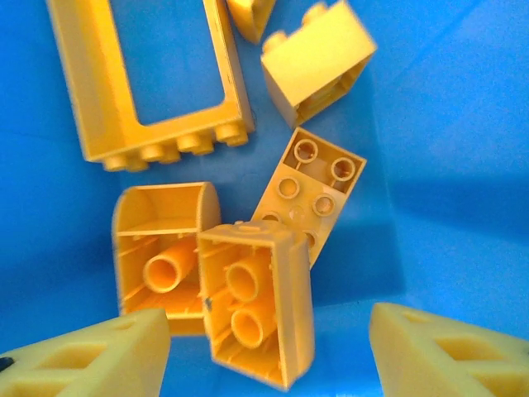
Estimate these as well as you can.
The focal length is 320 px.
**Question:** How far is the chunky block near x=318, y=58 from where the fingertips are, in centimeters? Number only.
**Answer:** 8.1

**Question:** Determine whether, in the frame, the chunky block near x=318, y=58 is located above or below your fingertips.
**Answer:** above

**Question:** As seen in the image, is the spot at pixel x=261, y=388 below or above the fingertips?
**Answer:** below

